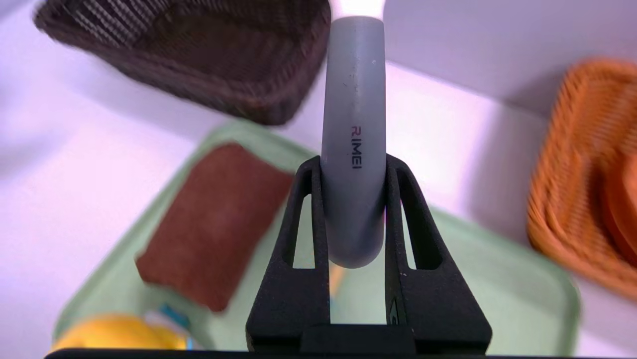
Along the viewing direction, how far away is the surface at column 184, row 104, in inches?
approx. 16.0 in
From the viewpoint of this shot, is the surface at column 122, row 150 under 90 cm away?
yep
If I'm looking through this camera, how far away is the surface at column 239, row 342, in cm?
approx. 26.8 cm
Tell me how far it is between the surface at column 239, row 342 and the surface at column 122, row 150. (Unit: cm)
approx. 25.7 cm
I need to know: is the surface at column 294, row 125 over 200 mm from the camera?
yep
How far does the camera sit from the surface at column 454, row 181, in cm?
approx. 33.9 cm
